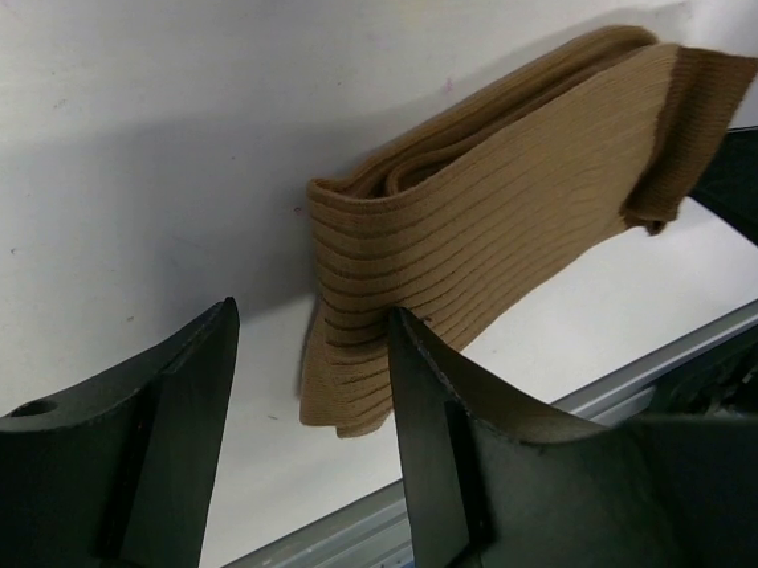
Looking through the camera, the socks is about 0.16m away.
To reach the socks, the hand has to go right.
